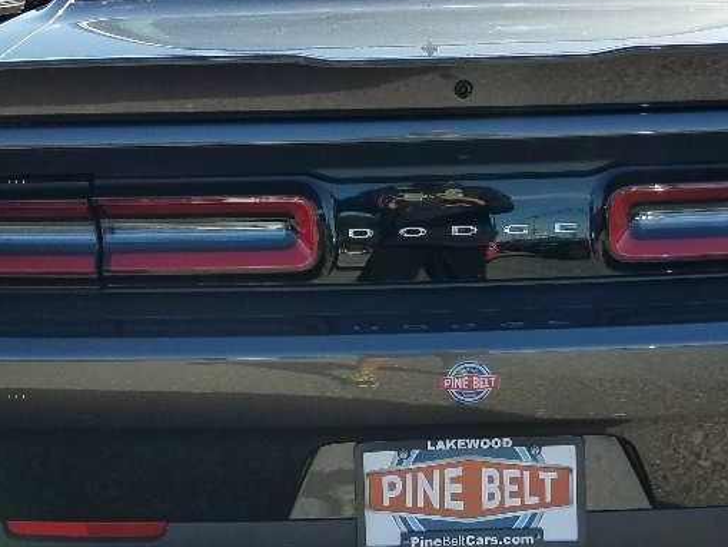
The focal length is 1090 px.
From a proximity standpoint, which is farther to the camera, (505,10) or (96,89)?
(505,10)

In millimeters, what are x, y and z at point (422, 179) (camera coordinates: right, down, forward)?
(90, -143, 1647)

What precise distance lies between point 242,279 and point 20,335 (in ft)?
1.12

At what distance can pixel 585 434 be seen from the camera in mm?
1663

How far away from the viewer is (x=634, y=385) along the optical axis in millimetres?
1608

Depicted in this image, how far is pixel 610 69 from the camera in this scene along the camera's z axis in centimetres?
160

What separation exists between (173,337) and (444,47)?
0.61m

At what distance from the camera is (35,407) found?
170cm

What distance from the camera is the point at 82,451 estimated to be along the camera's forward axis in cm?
172

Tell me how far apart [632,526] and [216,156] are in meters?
0.87

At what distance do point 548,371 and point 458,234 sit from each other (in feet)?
0.81

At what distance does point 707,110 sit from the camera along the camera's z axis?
1.63 m

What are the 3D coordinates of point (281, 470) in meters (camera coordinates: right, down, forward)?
(-0.13, 0.30, 1.71)

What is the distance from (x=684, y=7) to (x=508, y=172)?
0.73 meters

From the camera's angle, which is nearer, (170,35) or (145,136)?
(145,136)

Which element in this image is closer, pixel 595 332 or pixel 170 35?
pixel 595 332

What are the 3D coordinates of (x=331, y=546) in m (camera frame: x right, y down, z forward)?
(-0.05, 0.43, 1.75)

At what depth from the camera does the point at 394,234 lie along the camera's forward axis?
166cm

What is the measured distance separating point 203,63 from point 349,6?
0.64m

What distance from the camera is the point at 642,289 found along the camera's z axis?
1.65 meters

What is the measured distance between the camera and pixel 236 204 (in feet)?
5.51
